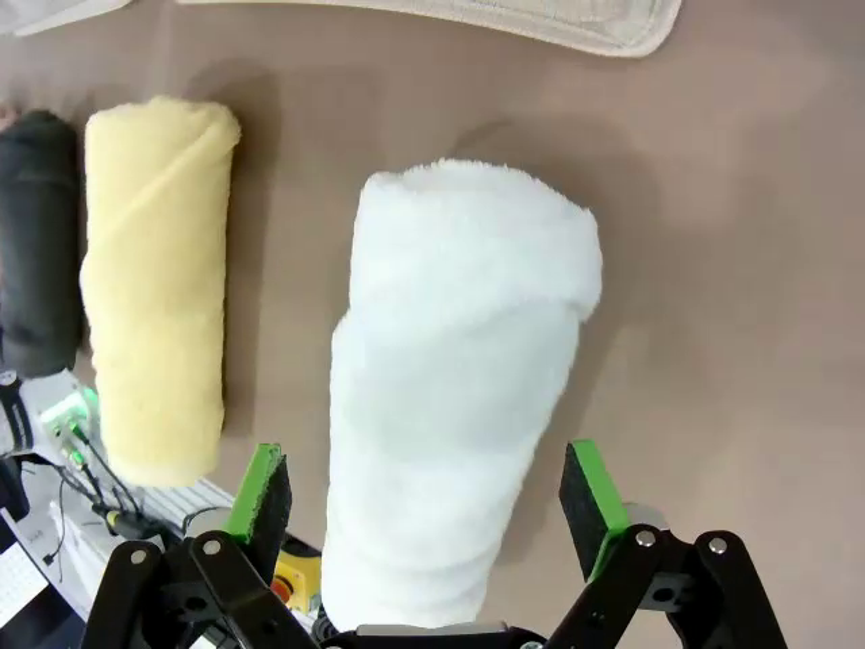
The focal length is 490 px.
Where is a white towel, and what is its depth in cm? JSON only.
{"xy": [453, 392], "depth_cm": 13.4}
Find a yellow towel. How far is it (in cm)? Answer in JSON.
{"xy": [153, 290], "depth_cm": 20.1}
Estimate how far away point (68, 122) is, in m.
0.287
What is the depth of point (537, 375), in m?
0.136
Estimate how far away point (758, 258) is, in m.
0.159
